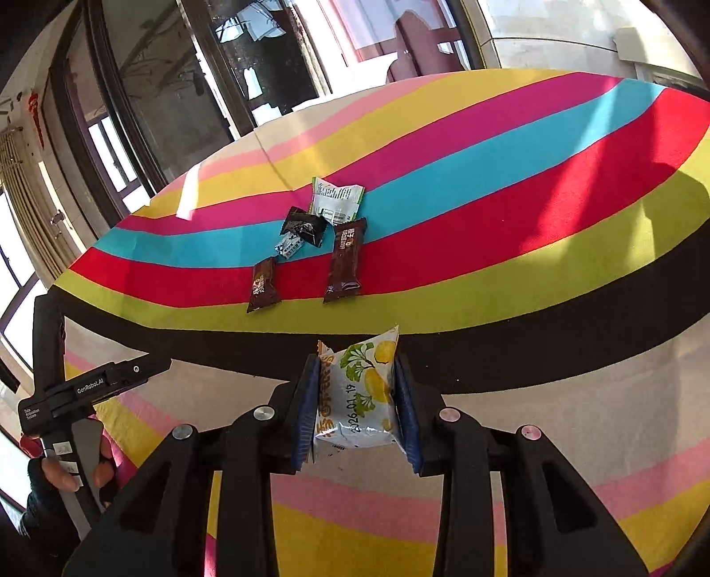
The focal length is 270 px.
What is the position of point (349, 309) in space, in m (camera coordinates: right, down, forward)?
(-0.007, 0.011, 0.221)

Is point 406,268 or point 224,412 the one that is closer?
point 224,412

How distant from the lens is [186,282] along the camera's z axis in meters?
0.359

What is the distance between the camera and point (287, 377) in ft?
0.613

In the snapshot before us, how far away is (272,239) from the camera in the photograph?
0.339 meters

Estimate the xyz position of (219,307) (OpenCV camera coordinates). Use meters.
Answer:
(-0.166, 0.015, 0.299)

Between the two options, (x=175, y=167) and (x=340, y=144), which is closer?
(x=340, y=144)

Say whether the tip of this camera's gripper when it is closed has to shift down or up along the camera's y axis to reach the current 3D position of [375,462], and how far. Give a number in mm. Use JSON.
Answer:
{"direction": "down", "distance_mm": 51}

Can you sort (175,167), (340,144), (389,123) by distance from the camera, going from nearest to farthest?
(389,123) → (340,144) → (175,167)

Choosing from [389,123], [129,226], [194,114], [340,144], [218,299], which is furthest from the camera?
[194,114]

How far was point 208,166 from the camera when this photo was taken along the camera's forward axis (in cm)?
35.1

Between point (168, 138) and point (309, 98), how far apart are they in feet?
8.591

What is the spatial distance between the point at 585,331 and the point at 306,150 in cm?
33.2

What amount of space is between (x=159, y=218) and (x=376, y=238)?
1.470 feet

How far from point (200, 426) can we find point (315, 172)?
0.296 meters

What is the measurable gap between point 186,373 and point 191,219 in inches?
11.34

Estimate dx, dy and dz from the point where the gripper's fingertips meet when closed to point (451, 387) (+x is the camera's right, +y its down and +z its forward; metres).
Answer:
(0.052, 0.016, 0.012)

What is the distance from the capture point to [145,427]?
0.603 ft

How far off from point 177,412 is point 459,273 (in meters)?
0.265

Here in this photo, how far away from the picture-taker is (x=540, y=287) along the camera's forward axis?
0.141 m

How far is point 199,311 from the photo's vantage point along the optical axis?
312 mm

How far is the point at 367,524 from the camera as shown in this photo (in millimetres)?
98

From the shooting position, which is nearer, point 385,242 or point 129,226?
point 385,242

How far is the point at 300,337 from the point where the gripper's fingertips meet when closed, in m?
0.097

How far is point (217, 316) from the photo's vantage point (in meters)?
0.286

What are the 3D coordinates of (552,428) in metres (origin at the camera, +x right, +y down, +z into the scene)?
(0.097, 0.066, 0.097)

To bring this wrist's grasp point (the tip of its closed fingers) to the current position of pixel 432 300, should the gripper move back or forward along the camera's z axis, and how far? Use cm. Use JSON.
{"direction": "forward", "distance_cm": 6.2}
